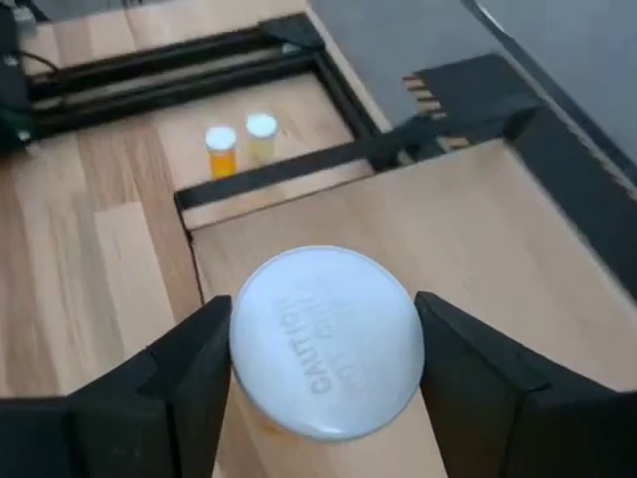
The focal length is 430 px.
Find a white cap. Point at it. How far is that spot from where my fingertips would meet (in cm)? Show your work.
Where the fingertips would meet: pixel (315, 313), depth ≈ 10.9 cm
White cap: pixel (327, 329), depth ≈ 9.8 cm
Ahead = object depth - fingertip depth = 9.8 - 10.9 = -1.1 cm
Right of the fingertips ≈ 0.2 cm
Down from the fingertips ≈ 0.2 cm
Distance = sqrt(ahead^2 + right^2 + down^2) = sqrt((-1.1)^2 + 0.2^2 + 0.2^2) = 1.1 cm
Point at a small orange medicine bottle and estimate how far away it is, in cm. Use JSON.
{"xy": [220, 138], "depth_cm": 36.8}
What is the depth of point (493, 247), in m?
0.23
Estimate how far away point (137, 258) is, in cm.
37.6
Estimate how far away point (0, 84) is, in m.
0.42
